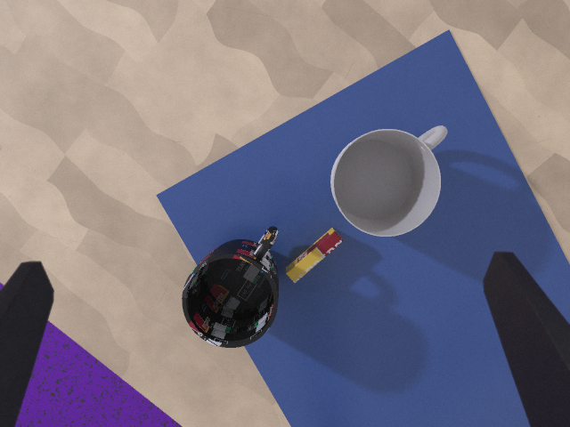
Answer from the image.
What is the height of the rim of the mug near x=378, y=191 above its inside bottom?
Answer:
Approx. 8cm.
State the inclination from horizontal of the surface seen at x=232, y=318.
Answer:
Approx. 88 deg.
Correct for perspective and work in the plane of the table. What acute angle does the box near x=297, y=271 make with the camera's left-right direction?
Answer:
Approx. 42 deg.
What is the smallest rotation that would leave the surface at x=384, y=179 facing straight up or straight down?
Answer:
Approx. 0 deg.
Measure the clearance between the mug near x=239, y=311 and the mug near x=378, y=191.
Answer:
Approx. 6cm.
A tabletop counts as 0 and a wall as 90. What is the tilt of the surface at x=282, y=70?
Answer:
Approx. 0 deg.
